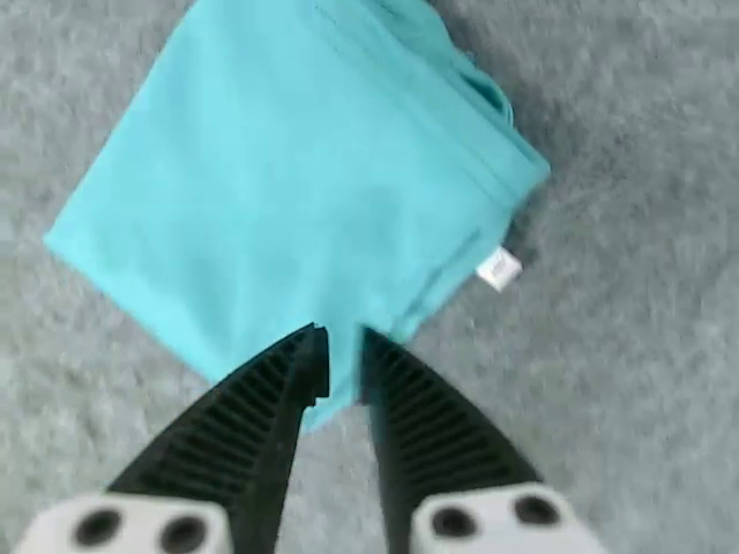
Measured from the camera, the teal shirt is 20.1cm away.
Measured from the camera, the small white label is 20.6cm away.
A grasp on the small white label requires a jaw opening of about 1.4cm.
